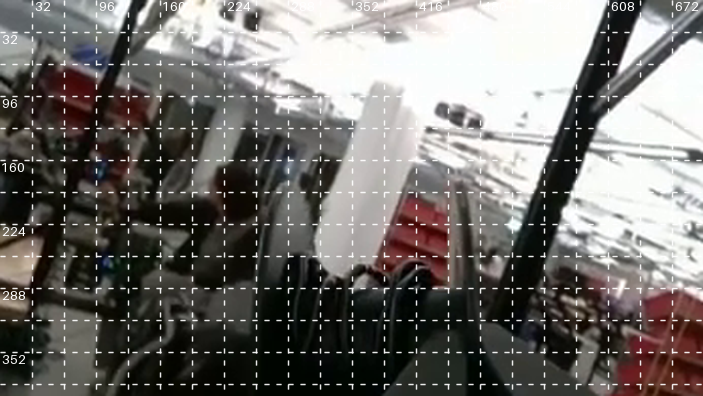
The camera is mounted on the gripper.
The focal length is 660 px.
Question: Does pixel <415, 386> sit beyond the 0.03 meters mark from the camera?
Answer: yep

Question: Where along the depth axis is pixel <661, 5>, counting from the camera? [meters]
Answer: 2.86

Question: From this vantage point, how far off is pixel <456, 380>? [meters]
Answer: 0.08

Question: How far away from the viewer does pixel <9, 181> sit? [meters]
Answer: 2.95

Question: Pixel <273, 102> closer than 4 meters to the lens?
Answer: nope

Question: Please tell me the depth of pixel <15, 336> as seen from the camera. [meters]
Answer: 3.12

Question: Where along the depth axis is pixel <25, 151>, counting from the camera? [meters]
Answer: 3.13

